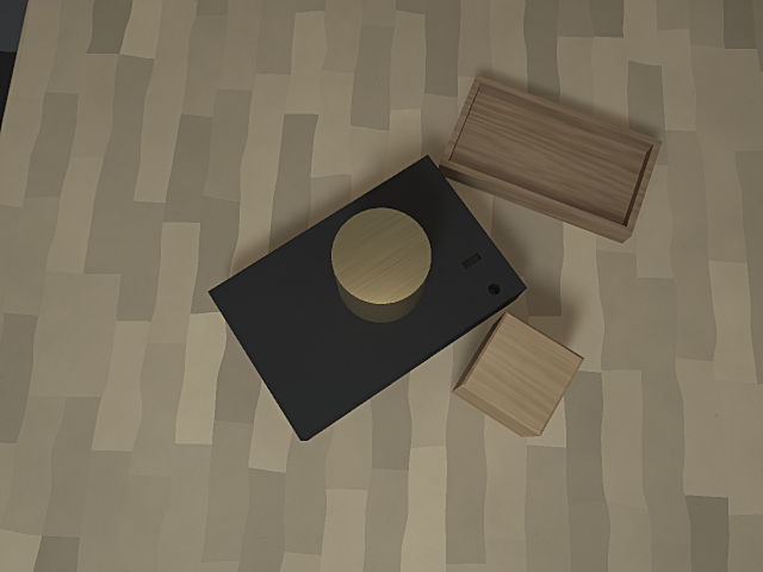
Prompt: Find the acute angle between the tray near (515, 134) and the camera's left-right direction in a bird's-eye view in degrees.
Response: 22°

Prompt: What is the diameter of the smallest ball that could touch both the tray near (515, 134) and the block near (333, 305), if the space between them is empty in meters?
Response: 0.009 m

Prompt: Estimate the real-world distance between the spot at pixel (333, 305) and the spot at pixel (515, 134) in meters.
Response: 0.176 m

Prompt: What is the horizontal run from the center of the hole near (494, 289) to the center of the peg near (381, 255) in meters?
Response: 0.067 m

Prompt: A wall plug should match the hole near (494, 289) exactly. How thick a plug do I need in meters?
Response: 0.007 m

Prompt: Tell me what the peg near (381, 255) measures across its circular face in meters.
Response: 0.051 m

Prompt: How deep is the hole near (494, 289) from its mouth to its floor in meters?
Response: 0.014 m

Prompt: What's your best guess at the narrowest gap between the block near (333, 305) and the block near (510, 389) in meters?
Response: 0.005 m

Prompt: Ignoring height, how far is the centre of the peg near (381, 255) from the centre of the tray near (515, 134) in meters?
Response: 0.144 m

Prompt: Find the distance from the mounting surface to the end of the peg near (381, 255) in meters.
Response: 0.051 m

